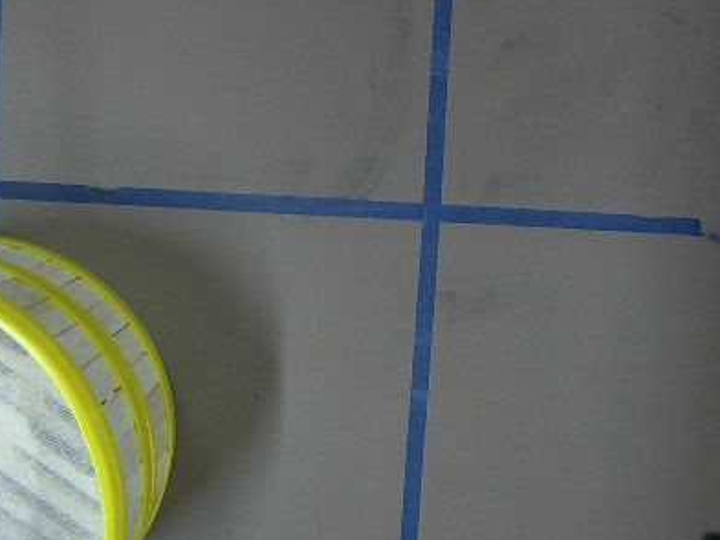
How far is the steamer at 130,409 located from the point at 149,54?
A: 7.5 inches B: 4.2 inches C: 2.4 inches
-> A
Judge whether the steamer at 130,409 lies more than 26 inches away from the camera.
A: No B: Yes
-> A
How far does the camera sit from the point at 237,64?
A: 18.0 inches B: 10.7 inches
-> A
Does the point at 244,194 sit beyond the 30 inches mark from the camera?
A: Yes B: No
-> B
